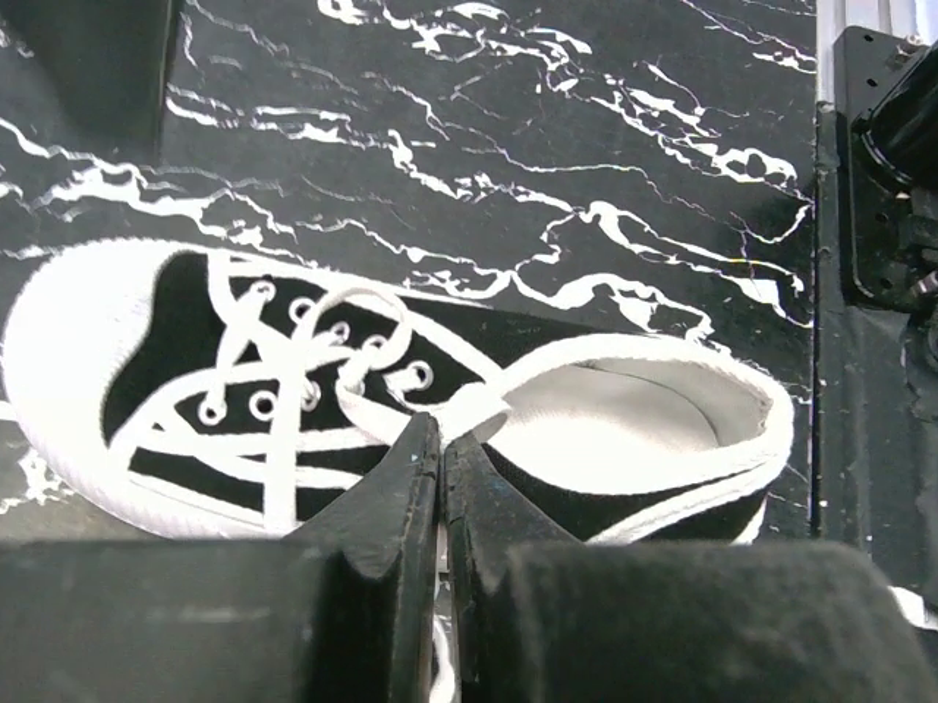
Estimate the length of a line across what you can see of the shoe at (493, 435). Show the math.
Physical size ≈ 22.1 cm
Opposite edges: (3, 365), (776, 476)
Size in pixels = sqrt((776 - 3)^2 + (476 - 365)^2) = 781 px
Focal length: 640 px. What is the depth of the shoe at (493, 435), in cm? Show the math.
Distance = focal length * physical size / size in pixels = 640 * 22.1 / 781 = 18.1 cm
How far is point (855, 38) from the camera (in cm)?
36.9
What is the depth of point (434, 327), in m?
0.182
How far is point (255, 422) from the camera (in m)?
0.181
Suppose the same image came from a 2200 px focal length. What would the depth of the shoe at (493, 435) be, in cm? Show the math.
Distance = focal length * physical size / size in pixels = 2200 * 22.1 / 781 = 62.3 cm
